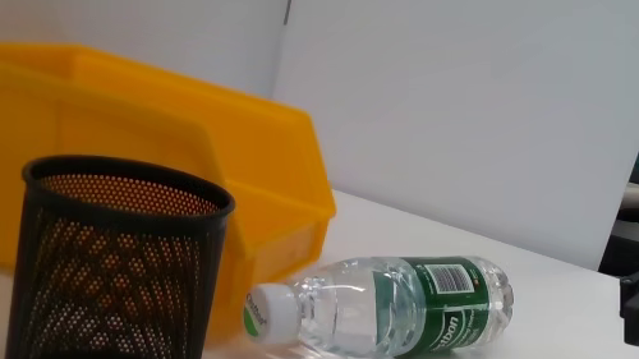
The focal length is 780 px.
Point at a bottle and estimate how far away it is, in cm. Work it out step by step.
Position in the image: (401, 308)
Endpoints: (377, 258), (378, 355)
Size in pixels = sqrt((378 - 377)**2 + (355 - 258)**2) = 97 px
True size ~ 5.7 cm
Distance = focal length * true size / size in pixels = 780 * 5.7 / 97 = 45.8 cm
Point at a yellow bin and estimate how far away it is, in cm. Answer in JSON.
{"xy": [72, 100], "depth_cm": 41.4}
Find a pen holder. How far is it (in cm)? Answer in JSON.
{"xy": [120, 244], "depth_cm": 29.2}
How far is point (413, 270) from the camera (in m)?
0.455
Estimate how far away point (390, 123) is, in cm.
84.2
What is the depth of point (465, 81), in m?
0.812
